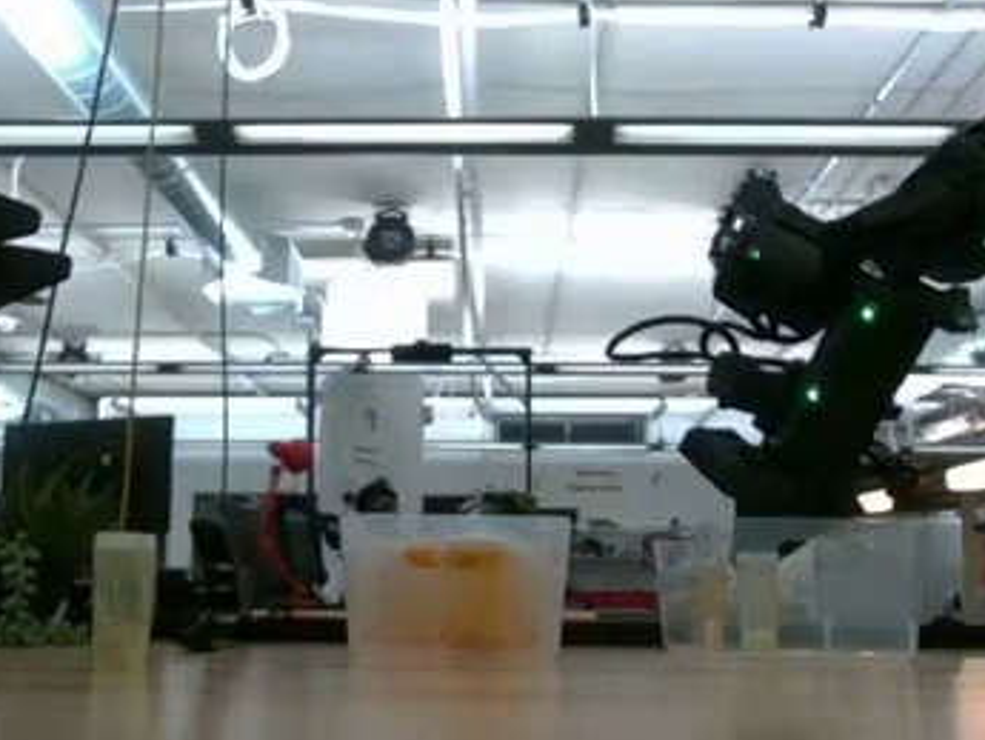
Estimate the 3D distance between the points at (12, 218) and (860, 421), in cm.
46.8
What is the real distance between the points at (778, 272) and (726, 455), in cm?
12.5
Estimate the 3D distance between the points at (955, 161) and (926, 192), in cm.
2.7
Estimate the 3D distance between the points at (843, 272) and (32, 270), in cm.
44.7
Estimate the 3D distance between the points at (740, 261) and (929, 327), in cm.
12.2
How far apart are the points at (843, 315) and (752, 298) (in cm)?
6.5
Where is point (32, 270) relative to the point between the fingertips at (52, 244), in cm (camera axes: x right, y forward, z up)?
-1.6, 1.5, -0.8
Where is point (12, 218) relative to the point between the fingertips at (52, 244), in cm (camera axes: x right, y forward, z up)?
-0.6, -2.3, 0.4
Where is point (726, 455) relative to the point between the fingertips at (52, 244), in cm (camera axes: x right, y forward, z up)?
33.3, 14.4, -8.6
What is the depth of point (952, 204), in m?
0.512
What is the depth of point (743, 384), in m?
0.615
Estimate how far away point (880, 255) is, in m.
0.566
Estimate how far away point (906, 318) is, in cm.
53.6
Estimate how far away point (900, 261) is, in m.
0.596
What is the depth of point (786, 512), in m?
0.588
